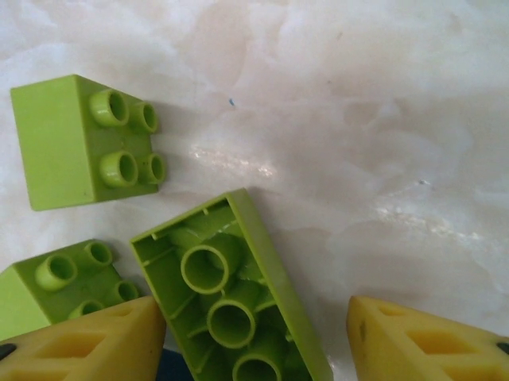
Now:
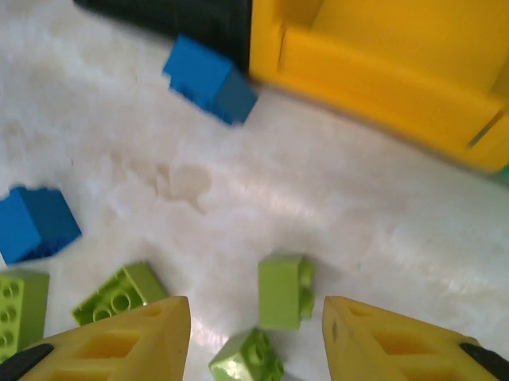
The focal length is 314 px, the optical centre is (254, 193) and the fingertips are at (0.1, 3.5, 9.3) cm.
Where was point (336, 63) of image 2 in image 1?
out of view
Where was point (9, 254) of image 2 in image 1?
out of view
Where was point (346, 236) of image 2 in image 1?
[205, 54]
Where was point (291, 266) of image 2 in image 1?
[65, 80]
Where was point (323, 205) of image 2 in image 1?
[163, 7]
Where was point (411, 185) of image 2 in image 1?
out of view
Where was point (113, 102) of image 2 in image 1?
out of view
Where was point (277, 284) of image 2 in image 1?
[46, 118]
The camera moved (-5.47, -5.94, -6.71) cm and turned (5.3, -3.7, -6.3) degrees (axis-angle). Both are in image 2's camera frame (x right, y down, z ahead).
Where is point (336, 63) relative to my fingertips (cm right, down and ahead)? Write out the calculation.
Same point in image 1: out of view, so can't triangulate
Estimated depth ≈ 13.3 cm
Right of the camera = (x - centre x) * depth / focal length = (336 - 254) * 13.3 / 314 = 3.5 cm
Down from the camera = (y - centre y) * depth / focal length = (63 - 193) * 13.3 / 314 = -5.5 cm
From the fingertips = (right, down, depth) - fingertips = (3.5, -5.5, 13.3) - (0.1, 3.5, 9.3) = (3.4, -9.0, 4.0) cm
Between the fingers? no
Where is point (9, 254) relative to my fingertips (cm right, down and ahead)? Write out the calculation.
Same point in image 1: out of view, so can't triangulate
Estimated depth ≈ 19.0 cm
Right of the camera ≈ -15.0 cm
Down from the camera ≈ 3.7 cm
From the fingertips = (right, down, depth) - fingertips = (-15.0, 3.7, 19.0) - (0.1, 3.5, 9.3) = (-15.1, 0.2, 9.7) cm
Between the fingers? no
